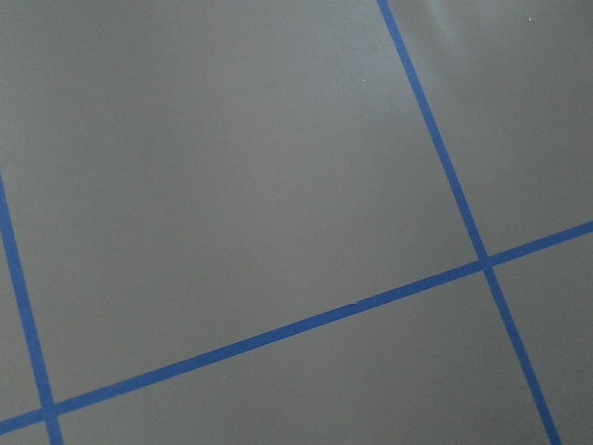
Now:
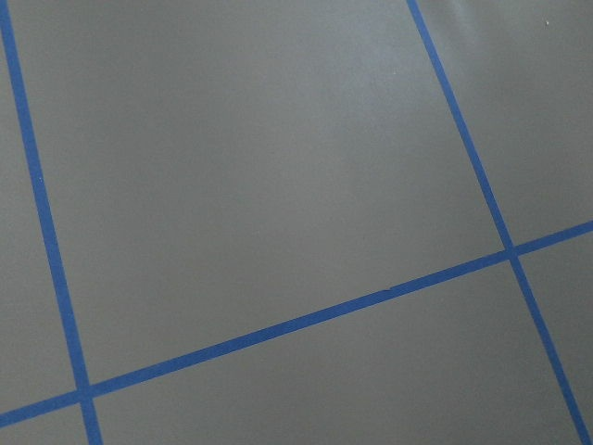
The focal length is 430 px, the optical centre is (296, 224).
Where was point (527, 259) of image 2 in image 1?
[502, 269]
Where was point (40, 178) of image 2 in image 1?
[3, 198]
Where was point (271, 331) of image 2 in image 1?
[235, 348]
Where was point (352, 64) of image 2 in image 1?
[320, 71]
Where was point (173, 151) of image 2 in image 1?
[136, 167]
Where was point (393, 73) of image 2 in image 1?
[363, 80]
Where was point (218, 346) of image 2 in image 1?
[181, 363]
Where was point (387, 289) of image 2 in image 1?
[354, 304]
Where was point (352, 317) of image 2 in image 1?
[318, 332]
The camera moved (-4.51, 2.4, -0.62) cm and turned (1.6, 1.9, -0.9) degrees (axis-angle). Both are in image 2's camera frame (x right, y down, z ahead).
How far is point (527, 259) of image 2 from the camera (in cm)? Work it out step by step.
Same point in image 1: (502, 269)
Lens distortion: small
With the camera's turn undone = (502, 269) rotated by (-1.6, -1.9, 0.9) degrees = (485, 283)
Disparity in x = 485 - 527 = -42 px
Pixels from centre = 485 - 296 = 189 px
Depth = (focal length * move right - pixels from centre * move ahead) / disparity = (430 * (-4.51) - 189 * (-0.62)) / (-42) = (-1939.3 - (-117.18)) / (-42) = -1822.12 / (-42) = 43.4 cm
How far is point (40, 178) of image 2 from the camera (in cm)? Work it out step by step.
Same point in image 1: (3, 198)
Lens distortion: small
With the camera's turn undone = (3, 198) rotated by (-1.6, -1.9, 0.9) degrees = (-18, 205)
Disparity in x = -18 - 40 = -58 px
Pixels from centre = -18 - 296 = -314 px
Depth = (focal length * move right - pixels from centre * move ahead) / disparity = (430 * (-4.51) - (-314) * (-0.62)) / (-58) = (-1939.3 - 194.68) / (-58) = -2133.98 / (-58) = 36.8 cm
